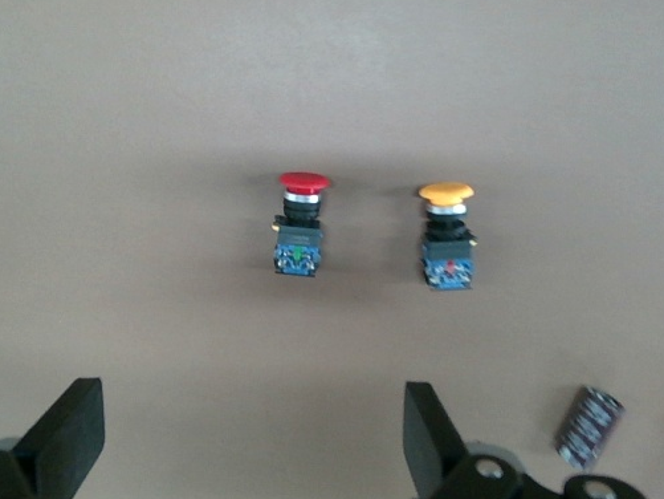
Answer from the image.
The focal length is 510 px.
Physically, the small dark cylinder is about 6.5 cm in length.
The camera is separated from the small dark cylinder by 41.6 cm.
